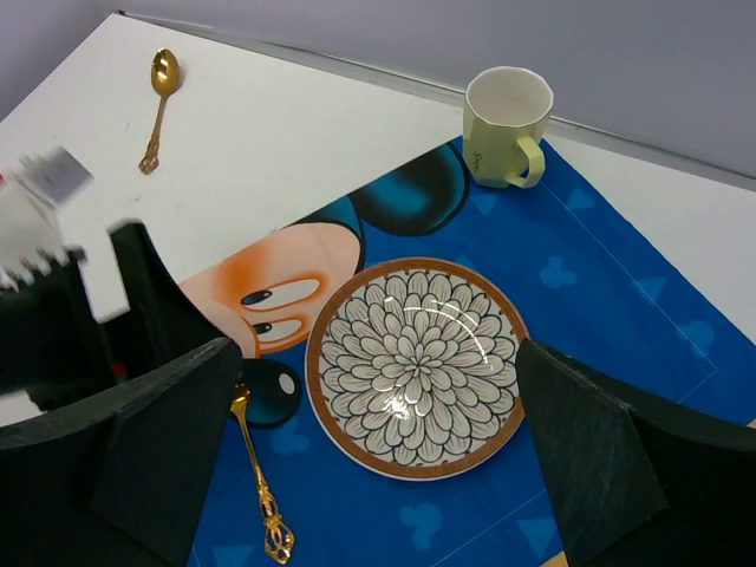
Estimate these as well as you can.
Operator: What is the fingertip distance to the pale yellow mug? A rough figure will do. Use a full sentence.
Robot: The Euclidean distance from the gripper fingertips to the pale yellow mug is 40cm.
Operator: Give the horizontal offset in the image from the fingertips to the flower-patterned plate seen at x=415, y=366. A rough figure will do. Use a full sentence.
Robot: The left-right offset of the flower-patterned plate with respect to the end effector is 4cm right.
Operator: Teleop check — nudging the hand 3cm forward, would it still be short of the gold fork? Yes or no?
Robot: yes
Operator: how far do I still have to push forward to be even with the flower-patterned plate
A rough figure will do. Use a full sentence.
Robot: Depth-wise, along the approach, the flower-patterned plate lies in front of the fingers by 15cm.
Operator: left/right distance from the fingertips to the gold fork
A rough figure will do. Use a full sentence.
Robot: Centering the tool tip on the gold fork calls for a sideways translation of 10cm left.
